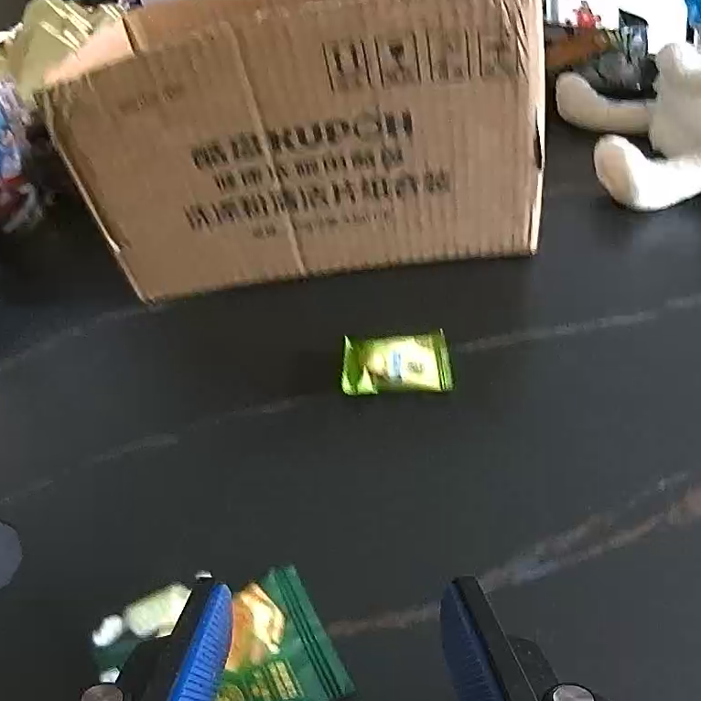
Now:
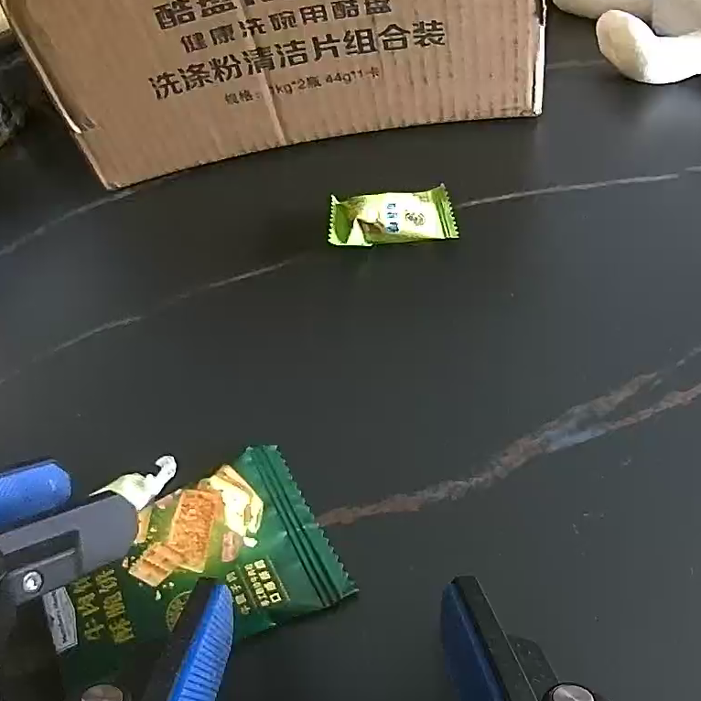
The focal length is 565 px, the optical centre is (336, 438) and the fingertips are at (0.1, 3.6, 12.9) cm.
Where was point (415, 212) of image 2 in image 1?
[416, 361]
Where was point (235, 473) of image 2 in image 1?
[261, 591]
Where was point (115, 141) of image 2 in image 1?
[151, 260]
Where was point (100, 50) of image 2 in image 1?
[139, 180]
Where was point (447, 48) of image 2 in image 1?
[454, 195]
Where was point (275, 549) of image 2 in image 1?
[293, 654]
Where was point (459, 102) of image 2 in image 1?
[463, 242]
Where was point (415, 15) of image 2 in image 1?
[425, 166]
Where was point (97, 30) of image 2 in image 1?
[137, 162]
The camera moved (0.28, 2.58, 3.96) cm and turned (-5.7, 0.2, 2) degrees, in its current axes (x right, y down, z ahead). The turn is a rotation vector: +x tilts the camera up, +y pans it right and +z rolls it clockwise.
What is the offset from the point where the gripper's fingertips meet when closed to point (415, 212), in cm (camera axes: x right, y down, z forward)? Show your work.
In image 1: (416, 361)
Lens distortion: too large to triangulate
Depth ≈ 19.9 cm
Right of the camera ≈ 3.0 cm
Down from the camera ≈ -8.5 cm
From the fingertips = (right, down, depth) - fingertips = (3.0, -8.5, 19.9) - (0.1, 3.6, 12.9) = (2.9, -12.1, 7.0) cm
Is that point where the fingertips would close? no
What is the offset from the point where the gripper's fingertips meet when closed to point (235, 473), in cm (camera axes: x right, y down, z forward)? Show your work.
In image 1: (261, 591)
Lens distortion: too large to triangulate
Depth ≈ 16.0 cm
Right of the camera = (x - centre x) · depth / focal length = (235 - 336) · 16.0 / 565 = -2.9 cm
Down from the camera = (y - centre y) · depth / focal length = (473 - 438) · 16.0 / 565 = 1.0 cm
From the fingertips = (right, down, depth) - fingertips = (-2.9, 1.0, 16.0) - (0.1, 3.6, 12.9) = (-3.0, -2.6, 3.1) cm
Is that point where the fingertips would close? no
